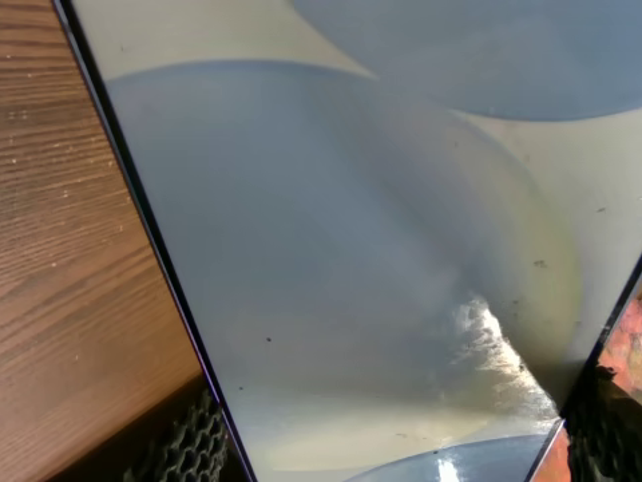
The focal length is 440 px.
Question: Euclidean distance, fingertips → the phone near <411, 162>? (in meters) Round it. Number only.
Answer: 0.06

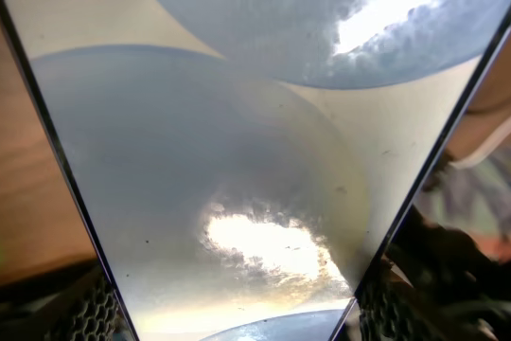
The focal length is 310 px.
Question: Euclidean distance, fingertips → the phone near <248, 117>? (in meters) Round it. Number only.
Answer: 0.06

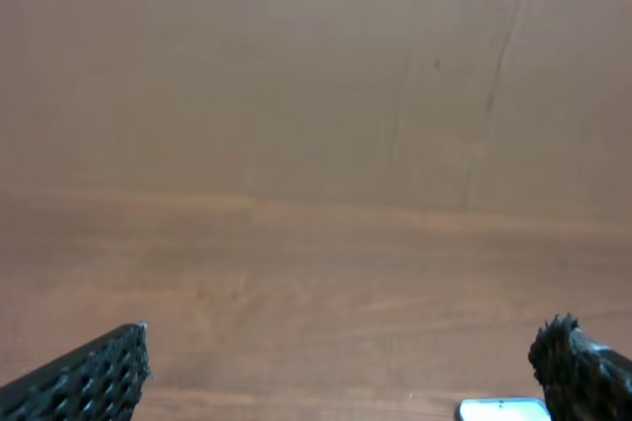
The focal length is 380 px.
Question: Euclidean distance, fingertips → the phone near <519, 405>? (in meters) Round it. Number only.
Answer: 0.29

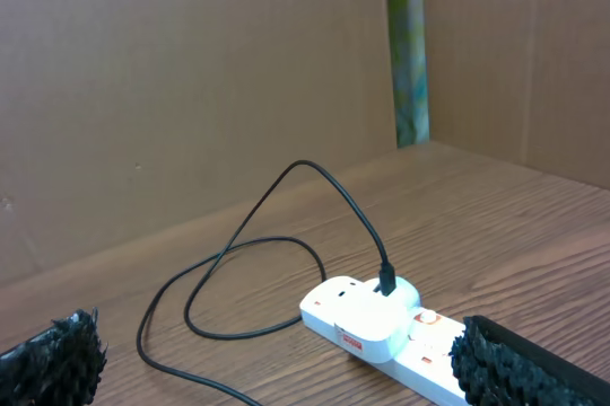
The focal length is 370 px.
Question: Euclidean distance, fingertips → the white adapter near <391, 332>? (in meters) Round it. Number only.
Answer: 0.20

